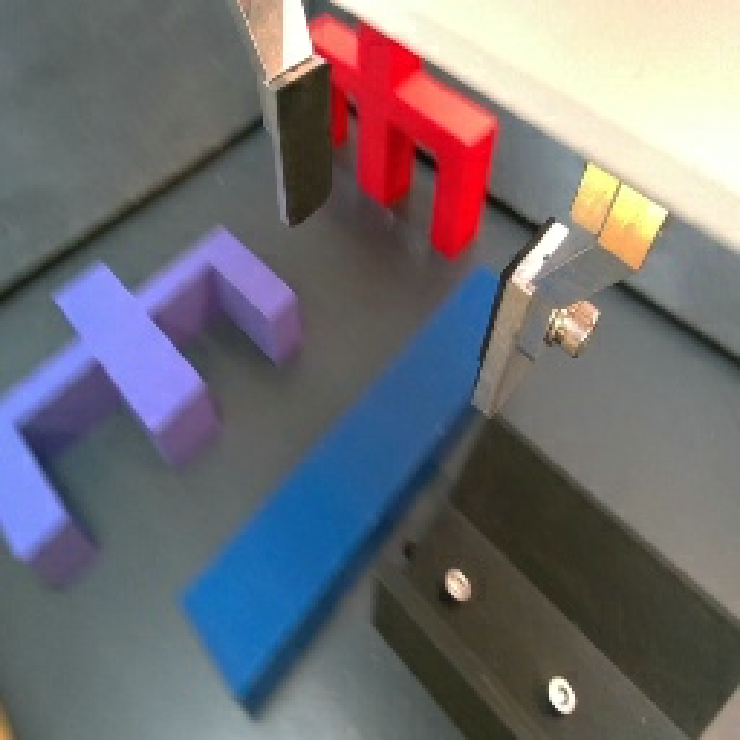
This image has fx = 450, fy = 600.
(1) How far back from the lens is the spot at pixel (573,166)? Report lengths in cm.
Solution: 31.8 cm
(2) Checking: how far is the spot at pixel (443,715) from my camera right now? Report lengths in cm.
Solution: 18.5 cm
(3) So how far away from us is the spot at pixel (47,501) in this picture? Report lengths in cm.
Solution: 19.5 cm
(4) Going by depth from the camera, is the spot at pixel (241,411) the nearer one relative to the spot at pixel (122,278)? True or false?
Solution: True
